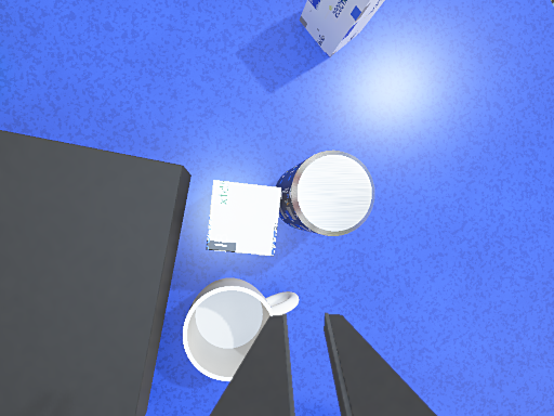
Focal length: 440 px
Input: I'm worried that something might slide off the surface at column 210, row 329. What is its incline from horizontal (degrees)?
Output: 0
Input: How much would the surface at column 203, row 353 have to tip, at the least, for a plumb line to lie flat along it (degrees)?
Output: 2
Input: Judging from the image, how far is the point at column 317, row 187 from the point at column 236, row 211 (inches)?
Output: 2.5
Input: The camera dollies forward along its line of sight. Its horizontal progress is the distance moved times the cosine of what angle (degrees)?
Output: 83
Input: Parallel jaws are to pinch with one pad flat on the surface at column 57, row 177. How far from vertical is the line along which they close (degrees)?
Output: 0
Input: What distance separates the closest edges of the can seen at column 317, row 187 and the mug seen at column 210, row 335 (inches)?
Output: 2.3
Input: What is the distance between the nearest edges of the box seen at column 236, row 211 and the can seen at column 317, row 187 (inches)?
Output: 0.3
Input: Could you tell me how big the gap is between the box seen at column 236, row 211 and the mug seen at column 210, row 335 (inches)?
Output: 1.3
